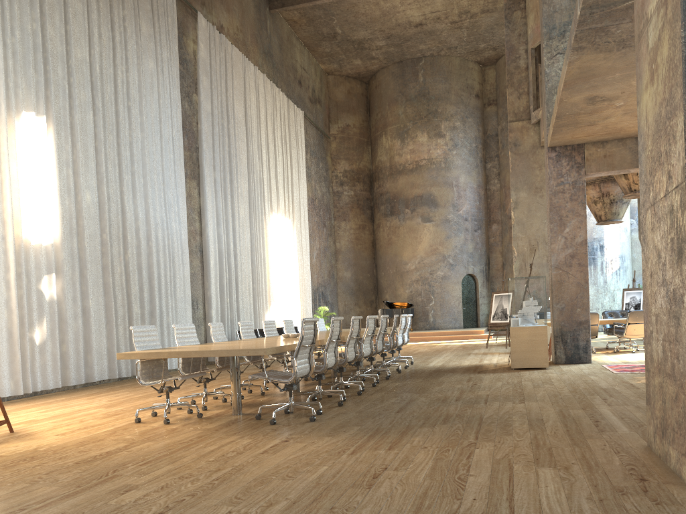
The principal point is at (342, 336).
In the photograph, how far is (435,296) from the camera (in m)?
24.4

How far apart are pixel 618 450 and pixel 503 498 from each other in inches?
54.7

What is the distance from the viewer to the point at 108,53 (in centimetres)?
1104

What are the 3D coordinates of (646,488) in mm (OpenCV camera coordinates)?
(1643, 827, 3192)

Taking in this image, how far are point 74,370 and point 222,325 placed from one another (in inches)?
134

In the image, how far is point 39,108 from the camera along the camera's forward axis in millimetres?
9365

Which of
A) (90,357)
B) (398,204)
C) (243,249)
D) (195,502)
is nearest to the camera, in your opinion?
(195,502)

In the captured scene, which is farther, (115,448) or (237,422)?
(237,422)

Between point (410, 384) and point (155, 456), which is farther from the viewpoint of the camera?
point (410, 384)

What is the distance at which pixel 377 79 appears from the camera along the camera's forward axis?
25417 millimetres

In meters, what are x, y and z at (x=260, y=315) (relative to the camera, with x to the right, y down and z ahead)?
(-2.42, -0.61, 17.21)

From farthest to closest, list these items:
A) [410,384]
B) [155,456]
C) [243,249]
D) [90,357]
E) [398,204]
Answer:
[398,204], [243,249], [90,357], [410,384], [155,456]

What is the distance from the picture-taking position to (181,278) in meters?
13.3

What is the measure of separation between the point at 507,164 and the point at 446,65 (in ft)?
15.6

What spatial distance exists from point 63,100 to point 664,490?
412 inches

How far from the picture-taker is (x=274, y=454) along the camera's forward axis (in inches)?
175

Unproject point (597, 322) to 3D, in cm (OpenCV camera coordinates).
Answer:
(533, -30, 1231)

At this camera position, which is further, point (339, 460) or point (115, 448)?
point (115, 448)

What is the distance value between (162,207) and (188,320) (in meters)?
2.56

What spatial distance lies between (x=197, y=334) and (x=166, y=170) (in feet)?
12.6

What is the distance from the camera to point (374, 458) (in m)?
4.15

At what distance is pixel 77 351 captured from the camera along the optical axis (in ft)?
32.7

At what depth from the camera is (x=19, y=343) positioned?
8765mm
